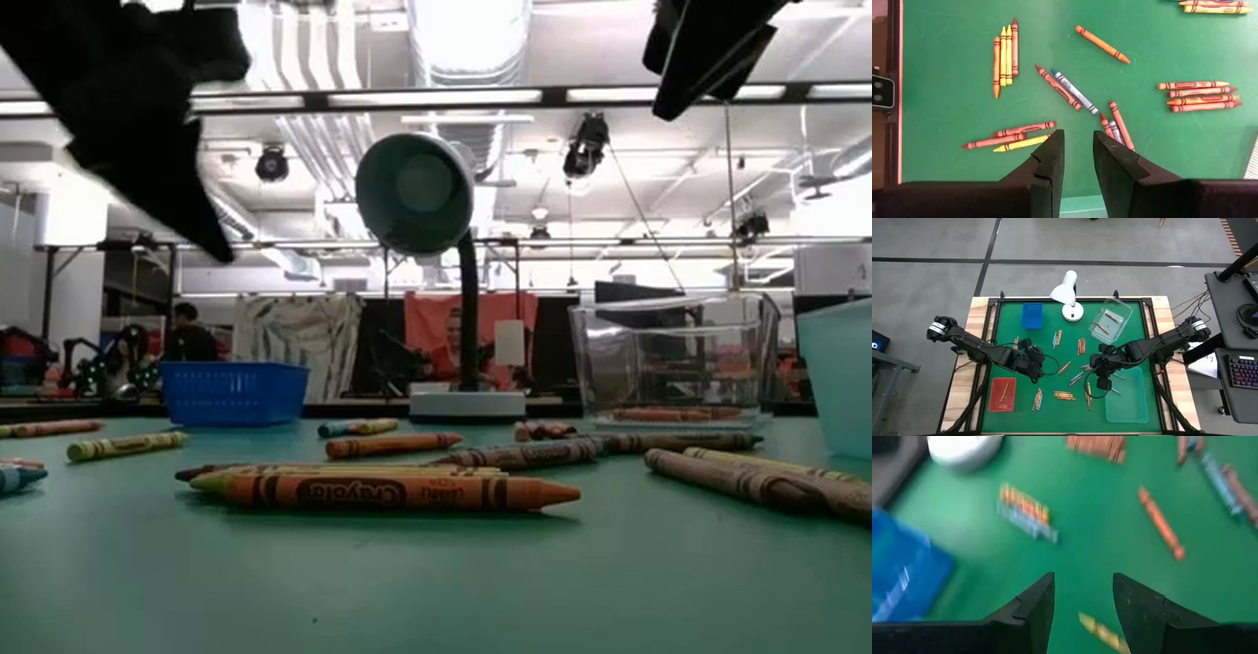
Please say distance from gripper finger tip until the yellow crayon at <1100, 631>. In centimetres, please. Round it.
11 cm
